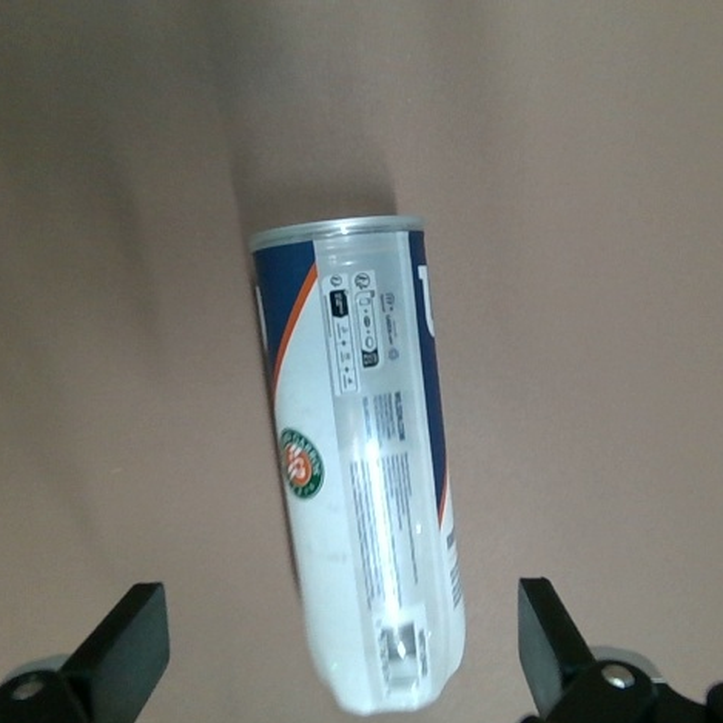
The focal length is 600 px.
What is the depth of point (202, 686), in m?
0.31
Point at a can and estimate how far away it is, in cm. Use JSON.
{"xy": [361, 480], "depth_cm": 24.8}
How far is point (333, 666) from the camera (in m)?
0.27
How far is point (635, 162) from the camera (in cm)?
30.5
